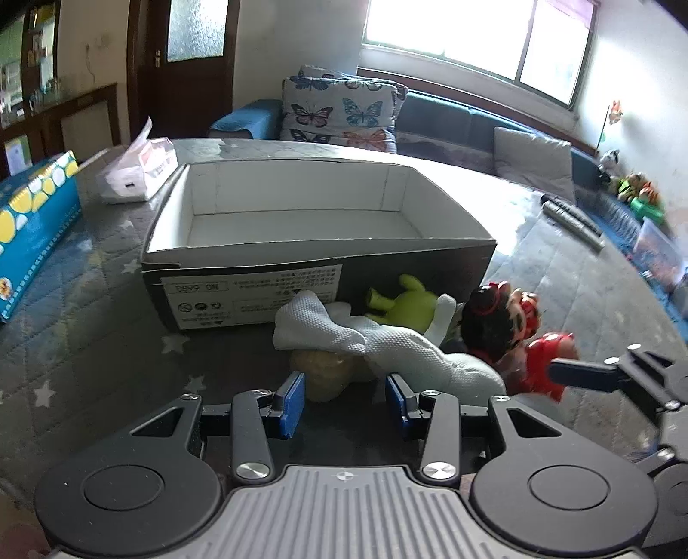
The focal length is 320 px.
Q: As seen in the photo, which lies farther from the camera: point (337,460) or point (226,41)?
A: Point (226,41).
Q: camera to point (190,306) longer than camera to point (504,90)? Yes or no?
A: No.
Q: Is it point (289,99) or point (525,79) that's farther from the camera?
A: Point (525,79).
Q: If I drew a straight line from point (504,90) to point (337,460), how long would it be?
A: 2.90 metres.
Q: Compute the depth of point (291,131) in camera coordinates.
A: 1.46 metres.
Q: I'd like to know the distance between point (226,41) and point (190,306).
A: 2.15 metres.
